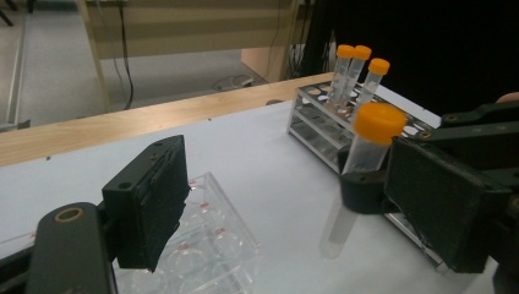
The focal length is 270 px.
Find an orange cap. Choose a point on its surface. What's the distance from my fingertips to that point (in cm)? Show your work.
Where the fingertips would meet: pixel (282, 151), depth ≈ 11.2 cm
Orange cap: pixel (381, 119), depth ≈ 11.5 cm
Ahead = object depth - fingertip depth = 11.5 - 11.2 = 0.3 cm
Right of the fingertips ≈ 4.3 cm
Down from the fingertips ≈ -1.4 cm
Straight-line distance = √(ahead² + right² + down²) = √(0.3² + 4.3² + (-1.4)²) = 4.5 cm
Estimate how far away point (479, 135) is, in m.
0.134
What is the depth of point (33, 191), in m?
0.261
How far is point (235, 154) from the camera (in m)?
0.343
